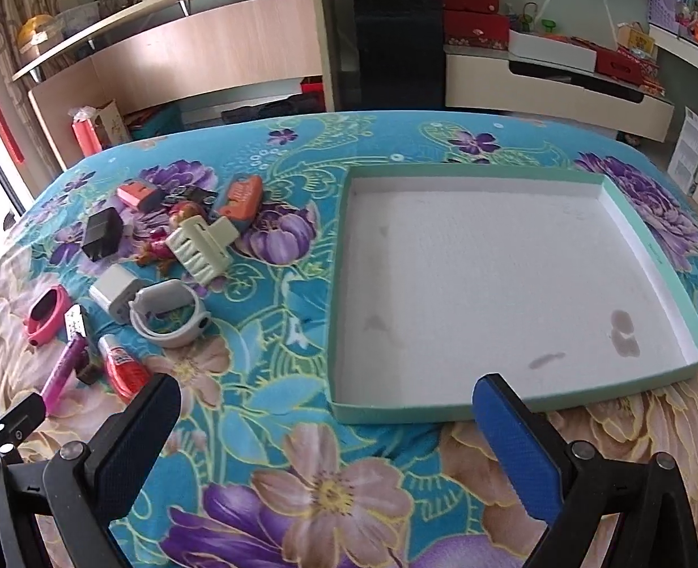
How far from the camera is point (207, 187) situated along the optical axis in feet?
1.209

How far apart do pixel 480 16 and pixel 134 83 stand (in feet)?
5.270

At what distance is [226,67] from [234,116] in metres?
0.276

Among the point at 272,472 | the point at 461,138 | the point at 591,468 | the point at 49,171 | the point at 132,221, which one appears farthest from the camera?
the point at 49,171

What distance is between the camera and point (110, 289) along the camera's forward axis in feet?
0.786

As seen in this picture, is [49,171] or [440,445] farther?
[49,171]

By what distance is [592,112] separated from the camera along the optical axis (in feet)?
3.728

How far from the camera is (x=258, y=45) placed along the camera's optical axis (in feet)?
3.843

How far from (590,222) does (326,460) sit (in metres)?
0.321

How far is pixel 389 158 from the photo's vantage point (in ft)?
1.223

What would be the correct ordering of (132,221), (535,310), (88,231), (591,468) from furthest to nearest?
(132,221) → (88,231) → (535,310) → (591,468)

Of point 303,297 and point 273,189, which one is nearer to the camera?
point 303,297

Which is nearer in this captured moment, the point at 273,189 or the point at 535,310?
the point at 535,310

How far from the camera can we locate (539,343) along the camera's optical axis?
0.210 metres

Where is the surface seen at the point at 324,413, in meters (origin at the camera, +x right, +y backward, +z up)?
(-0.014, -0.194, -0.076)

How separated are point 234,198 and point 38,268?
0.279 m

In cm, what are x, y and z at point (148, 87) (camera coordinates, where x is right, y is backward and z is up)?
(-95.0, -126.8, 94.6)

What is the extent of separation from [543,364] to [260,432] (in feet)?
0.600

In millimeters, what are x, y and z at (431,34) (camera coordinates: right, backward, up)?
(315, -993, 889)

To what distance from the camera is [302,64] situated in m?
1.253

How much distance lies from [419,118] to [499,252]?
260 millimetres

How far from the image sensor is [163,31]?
3.495ft

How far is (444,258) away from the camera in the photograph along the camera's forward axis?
267 millimetres
